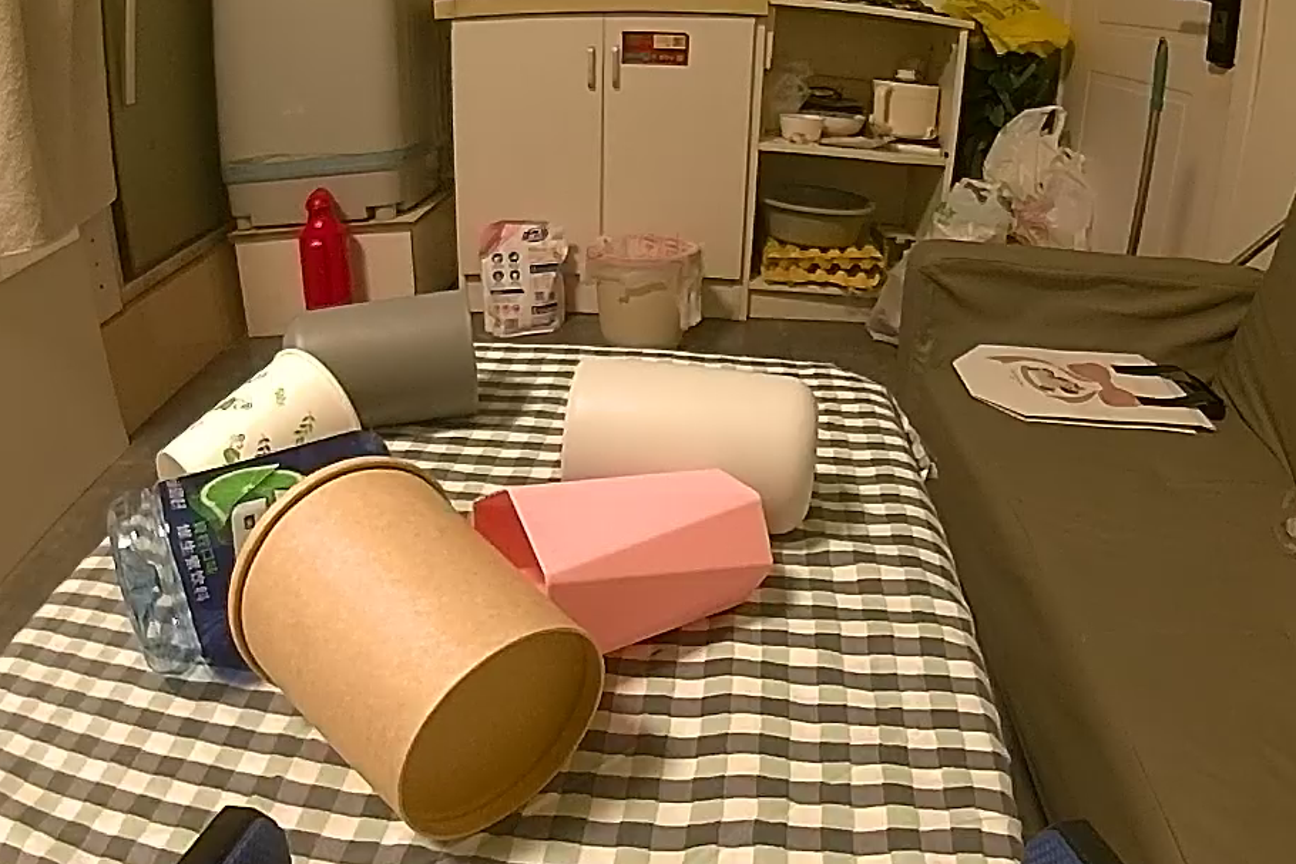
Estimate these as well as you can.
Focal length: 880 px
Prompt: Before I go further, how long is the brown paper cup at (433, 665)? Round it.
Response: 0.12 metres

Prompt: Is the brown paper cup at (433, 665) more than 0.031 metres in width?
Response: yes

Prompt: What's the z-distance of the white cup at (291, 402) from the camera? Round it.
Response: 0.36 metres

